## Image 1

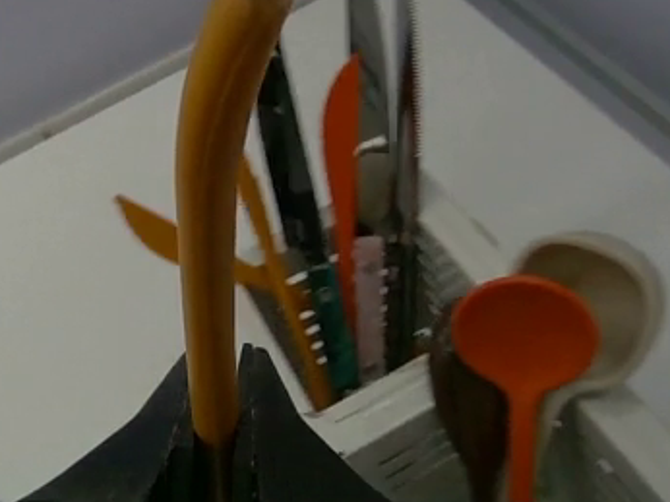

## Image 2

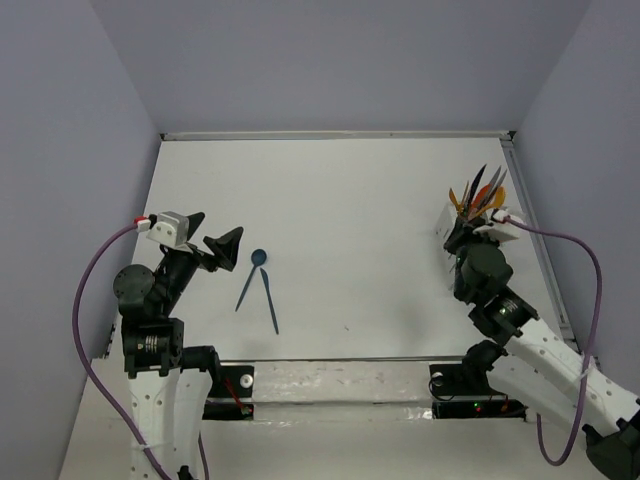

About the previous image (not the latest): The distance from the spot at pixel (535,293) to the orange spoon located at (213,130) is 0.160 m.
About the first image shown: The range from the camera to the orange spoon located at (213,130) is 0.081 m.
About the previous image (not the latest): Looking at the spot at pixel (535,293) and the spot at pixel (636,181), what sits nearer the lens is the spot at pixel (535,293).
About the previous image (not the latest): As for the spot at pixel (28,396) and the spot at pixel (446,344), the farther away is the spot at pixel (28,396).
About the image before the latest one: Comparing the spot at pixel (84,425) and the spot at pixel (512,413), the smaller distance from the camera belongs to the spot at pixel (512,413).
